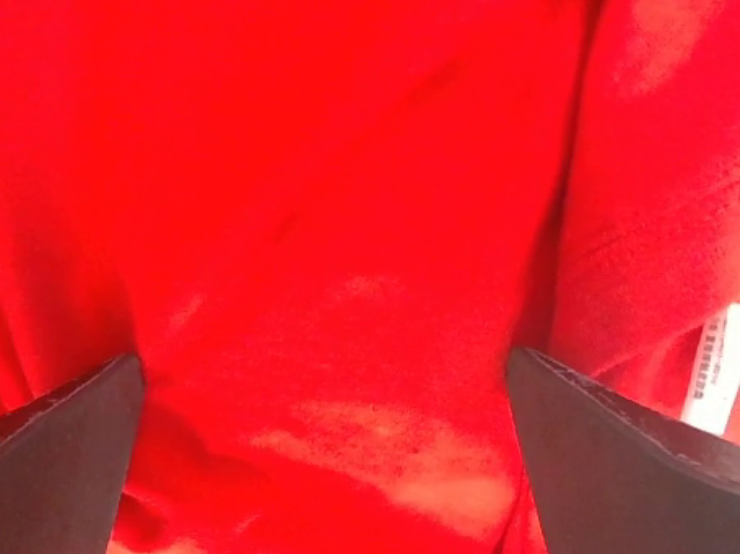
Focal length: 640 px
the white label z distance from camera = 0.140 metres
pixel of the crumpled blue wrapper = no crumpled blue wrapper in view
